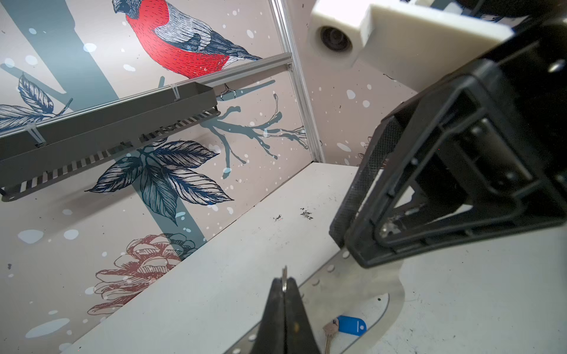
Operator: Relative to my gripper, is the silver key seen at (331, 331) on the left or the right?
Robot: Right
Operator: For a student exercise: find the displacement, in the gripper frame, from the fingertips to the blue-tagged key seen at (351, 325).
Robot: Right by 10.7 cm, down by 24.1 cm, forward by 11.0 cm
Operator: how far do I still have to push forward to be even with the silver key seen at (331, 331)
Robot: About 10.8 cm
Operator: I'd like to know the vertical offset, gripper frame, from my fingers' line to the silver key seen at (331, 331).
Robot: Down by 25.1 cm
